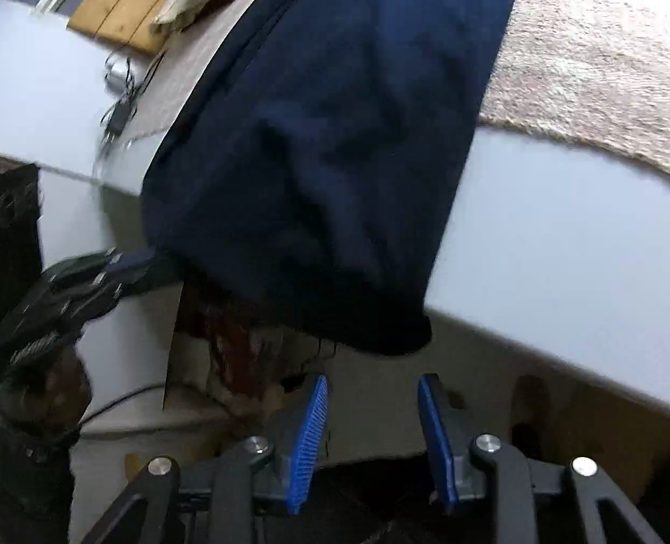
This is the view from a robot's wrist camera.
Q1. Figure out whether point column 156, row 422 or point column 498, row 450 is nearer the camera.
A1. Point column 498, row 450.

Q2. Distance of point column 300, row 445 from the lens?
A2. 3.0 in.

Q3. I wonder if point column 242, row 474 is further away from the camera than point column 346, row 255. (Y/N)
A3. N.

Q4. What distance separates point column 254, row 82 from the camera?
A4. 7.3 in.

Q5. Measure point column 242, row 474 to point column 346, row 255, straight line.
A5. 3.7 in.

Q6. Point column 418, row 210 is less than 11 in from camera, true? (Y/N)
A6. Y.

